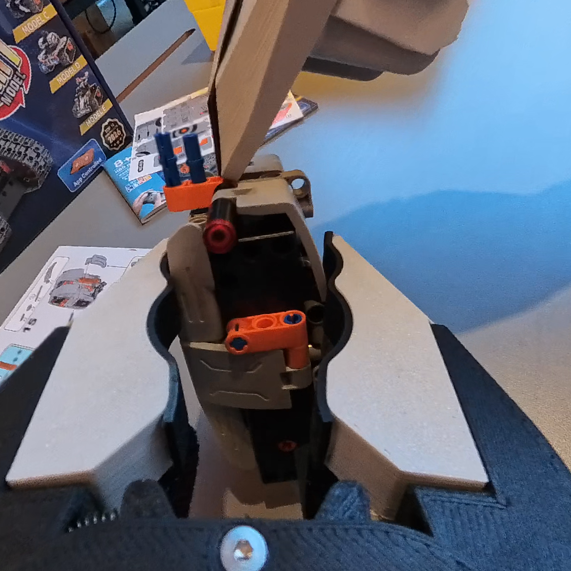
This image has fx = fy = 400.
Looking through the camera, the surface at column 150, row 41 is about 0.59 metres away.
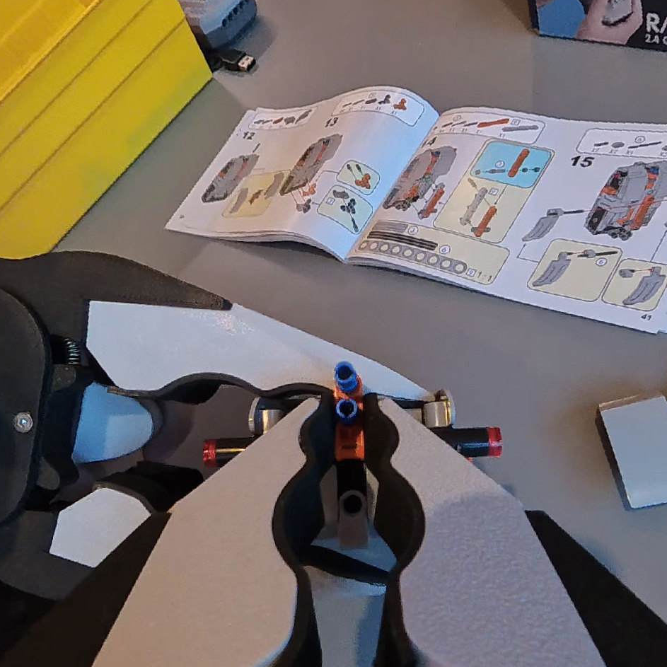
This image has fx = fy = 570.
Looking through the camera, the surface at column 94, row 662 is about 0.06 metres away.
